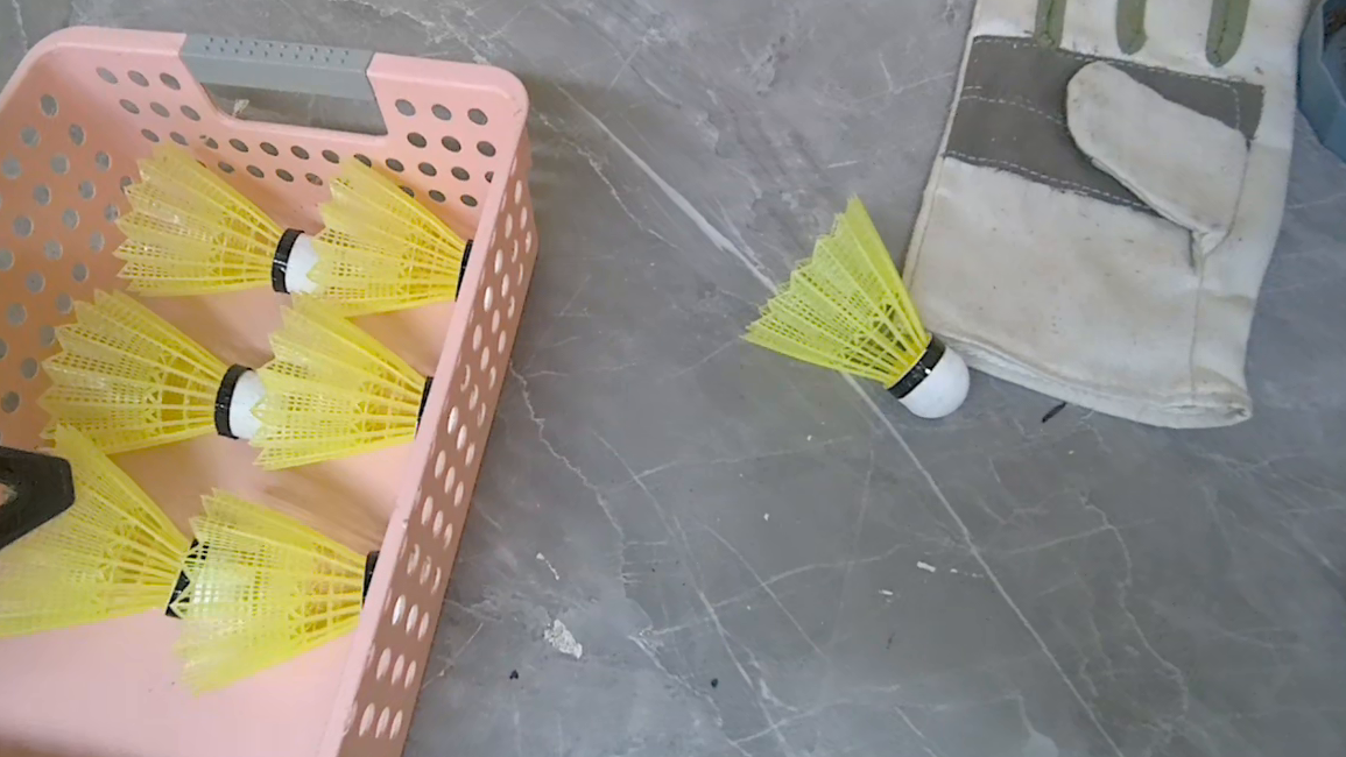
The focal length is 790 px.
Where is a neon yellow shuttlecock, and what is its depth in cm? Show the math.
Pixel: (837, 318)
Opposite edges: (799, 268), (962, 400)
Apparent size = √((962 - 799)² + (400 - 268)²) = 210 px
Real size ≈ 7.8 cm
Distance from the camera = focal length × real size / apparent size = 790 × 7.8 / 210 = 29.3 cm
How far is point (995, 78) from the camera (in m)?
0.363
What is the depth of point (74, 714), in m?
0.291
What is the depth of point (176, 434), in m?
0.312
